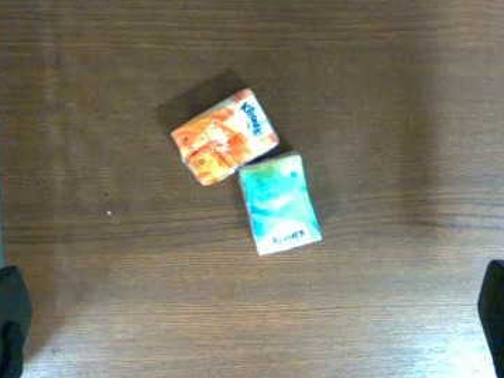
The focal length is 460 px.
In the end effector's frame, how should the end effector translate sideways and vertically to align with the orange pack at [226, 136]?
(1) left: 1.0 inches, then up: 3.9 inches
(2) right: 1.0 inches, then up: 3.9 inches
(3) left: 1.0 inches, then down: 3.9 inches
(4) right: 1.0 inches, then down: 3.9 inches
(3)

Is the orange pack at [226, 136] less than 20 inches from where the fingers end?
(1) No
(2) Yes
(2)

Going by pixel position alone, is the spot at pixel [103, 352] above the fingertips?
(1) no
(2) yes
(1)

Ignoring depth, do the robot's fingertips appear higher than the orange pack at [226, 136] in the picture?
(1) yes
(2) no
(2)

